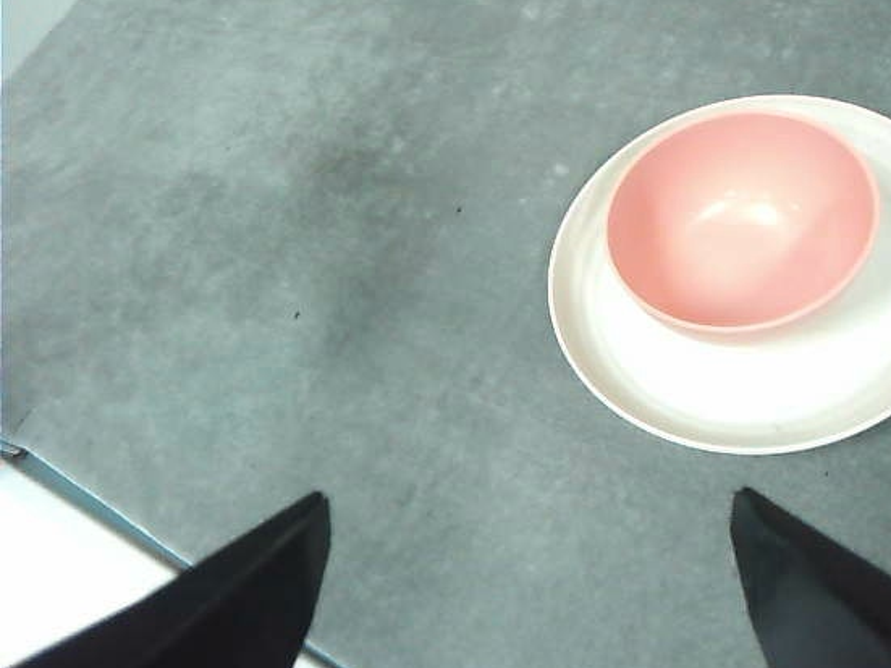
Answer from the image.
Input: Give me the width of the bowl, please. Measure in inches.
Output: 4.7 inches
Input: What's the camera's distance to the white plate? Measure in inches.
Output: 13.4 inches
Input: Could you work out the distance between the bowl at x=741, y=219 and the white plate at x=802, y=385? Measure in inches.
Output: 4.0 inches
